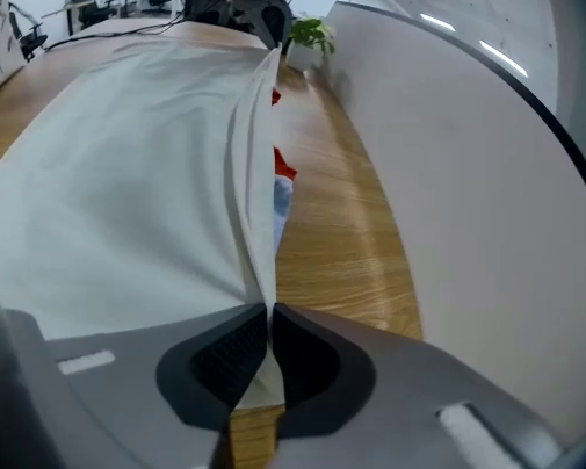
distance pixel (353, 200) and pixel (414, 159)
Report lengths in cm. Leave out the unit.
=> 11.9
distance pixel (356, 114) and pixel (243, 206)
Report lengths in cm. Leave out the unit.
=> 34.4
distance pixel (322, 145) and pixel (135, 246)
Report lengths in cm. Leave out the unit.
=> 25.1
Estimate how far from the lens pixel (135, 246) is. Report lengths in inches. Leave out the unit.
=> 3.4
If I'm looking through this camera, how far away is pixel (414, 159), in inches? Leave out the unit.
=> 8.6
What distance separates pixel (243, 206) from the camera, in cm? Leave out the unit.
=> 13.0
